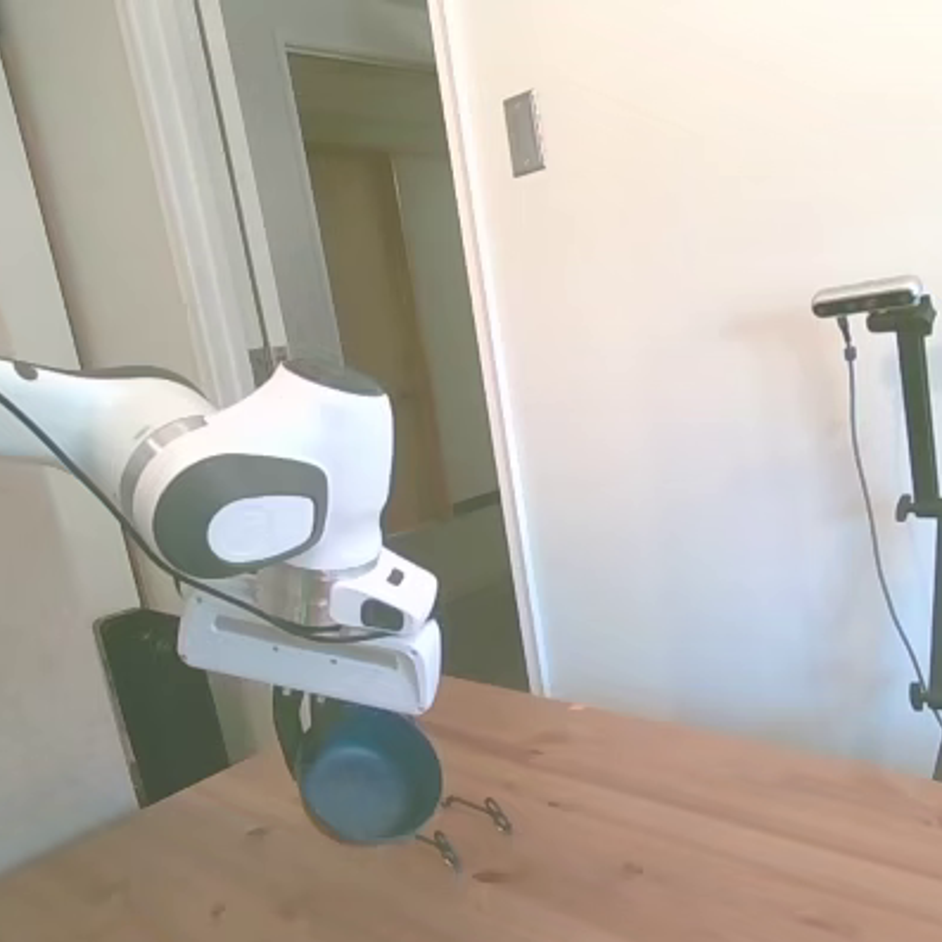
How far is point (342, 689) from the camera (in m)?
0.717
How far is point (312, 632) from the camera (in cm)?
68.2
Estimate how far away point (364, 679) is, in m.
0.711
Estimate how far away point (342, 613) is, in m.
0.663
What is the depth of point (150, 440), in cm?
56.8
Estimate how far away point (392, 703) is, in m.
0.718
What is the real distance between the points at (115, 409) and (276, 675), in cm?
22.8
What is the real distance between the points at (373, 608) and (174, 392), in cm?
19.4
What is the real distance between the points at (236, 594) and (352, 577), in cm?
9.8
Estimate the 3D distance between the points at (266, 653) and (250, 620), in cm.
2.9
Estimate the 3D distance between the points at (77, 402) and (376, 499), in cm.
19.5
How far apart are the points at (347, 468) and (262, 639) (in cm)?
17.1
